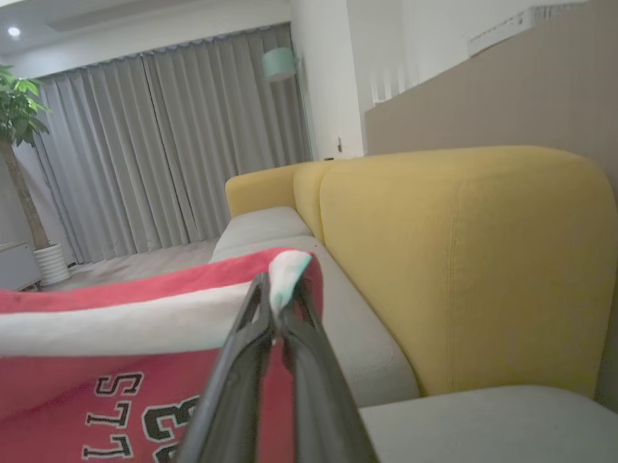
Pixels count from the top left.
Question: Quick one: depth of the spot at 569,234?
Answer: Depth: 50.3 centimeters.

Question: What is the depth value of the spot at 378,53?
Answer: It's about 167.4 centimeters away.

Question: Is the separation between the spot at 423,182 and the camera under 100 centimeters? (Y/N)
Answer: Y

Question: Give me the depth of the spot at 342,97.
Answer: The camera is 199.7 centimeters from the spot at 342,97.

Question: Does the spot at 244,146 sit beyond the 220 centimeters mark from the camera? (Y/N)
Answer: Y

